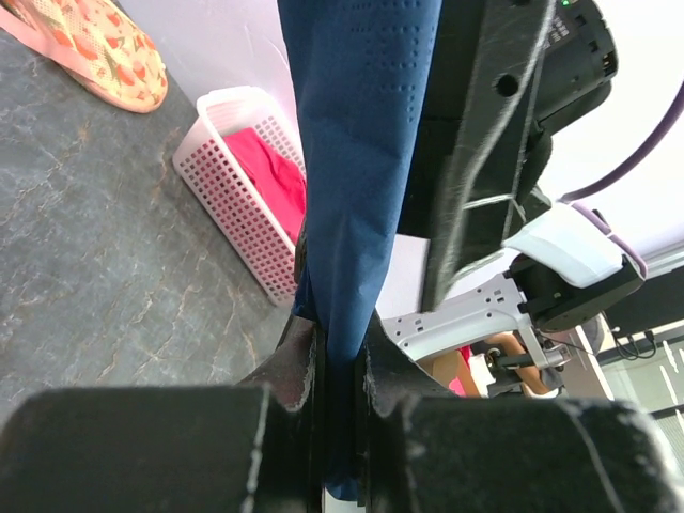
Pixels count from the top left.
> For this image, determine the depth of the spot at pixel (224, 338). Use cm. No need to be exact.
Roughly 54cm.
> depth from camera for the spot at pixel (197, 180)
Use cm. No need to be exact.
About 58cm from the camera.
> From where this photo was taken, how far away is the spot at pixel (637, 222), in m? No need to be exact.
Its depth is about 0.77m.
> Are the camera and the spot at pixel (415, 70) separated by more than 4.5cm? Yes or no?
yes
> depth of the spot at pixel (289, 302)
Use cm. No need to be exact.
The spot at pixel (289, 302) sits about 65cm away.
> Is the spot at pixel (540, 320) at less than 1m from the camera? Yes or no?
yes
